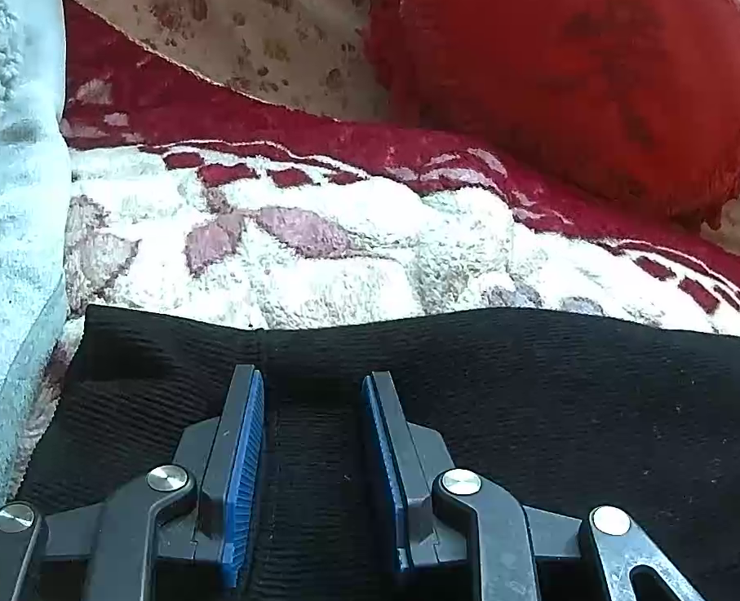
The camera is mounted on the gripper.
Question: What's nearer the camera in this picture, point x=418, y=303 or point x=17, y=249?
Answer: point x=17, y=249

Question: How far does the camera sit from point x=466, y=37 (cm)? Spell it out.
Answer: thirty-four centimetres

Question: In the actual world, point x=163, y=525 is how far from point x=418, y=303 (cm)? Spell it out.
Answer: twelve centimetres

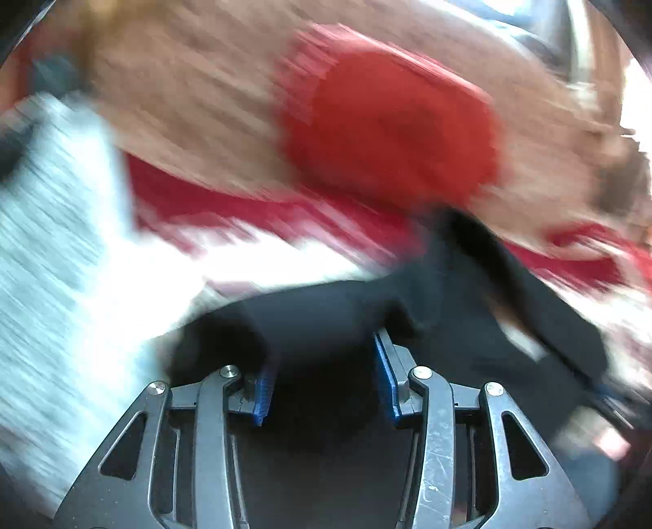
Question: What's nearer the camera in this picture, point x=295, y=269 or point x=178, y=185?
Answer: point x=295, y=269

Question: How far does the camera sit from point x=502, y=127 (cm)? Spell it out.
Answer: forty-five centimetres

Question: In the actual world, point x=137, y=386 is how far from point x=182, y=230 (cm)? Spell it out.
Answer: nineteen centimetres

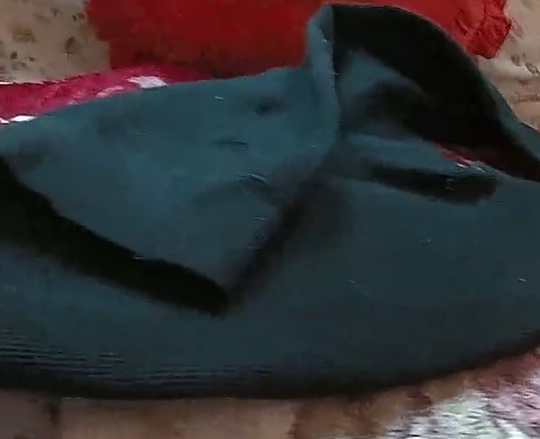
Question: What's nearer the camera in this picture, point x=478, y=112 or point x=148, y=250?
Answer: point x=148, y=250

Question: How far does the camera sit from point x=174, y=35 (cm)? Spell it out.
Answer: forty-one centimetres

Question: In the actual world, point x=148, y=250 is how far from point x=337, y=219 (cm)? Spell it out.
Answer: nine centimetres

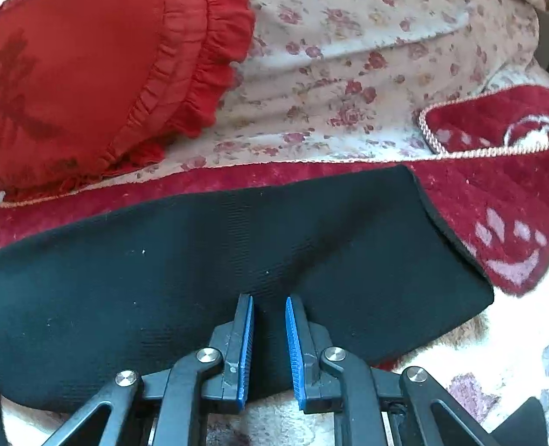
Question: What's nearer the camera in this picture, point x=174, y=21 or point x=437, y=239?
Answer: point x=437, y=239

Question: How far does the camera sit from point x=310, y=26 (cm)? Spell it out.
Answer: twenty-five centimetres

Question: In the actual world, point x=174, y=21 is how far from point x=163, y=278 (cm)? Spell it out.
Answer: twenty-one centimetres

